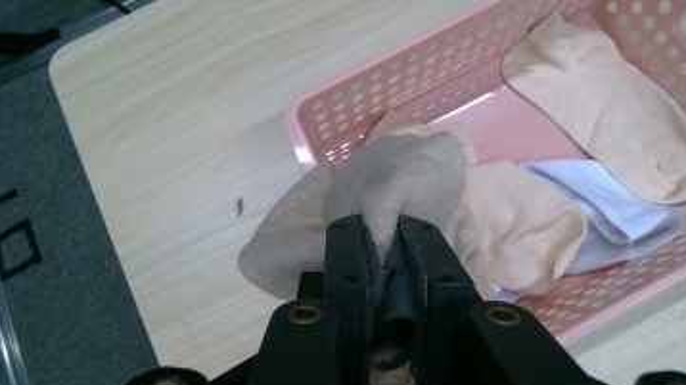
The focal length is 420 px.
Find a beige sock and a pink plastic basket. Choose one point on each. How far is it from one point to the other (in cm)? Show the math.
Beige sock: pixel (568, 71), depth ≈ 34.2 cm
Pink plastic basket: pixel (434, 81), depth ≈ 33.4 cm
Offset across the image ≈ 11.4 cm
Depth offset = 34.2 - 33.4 = 0.8 cm
Distance = √(offset across the image² + depth offset²) = √(11.4² + 0.8²) = 11.4 cm
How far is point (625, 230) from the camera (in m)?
0.285
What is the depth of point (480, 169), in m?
0.319
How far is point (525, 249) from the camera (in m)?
0.303
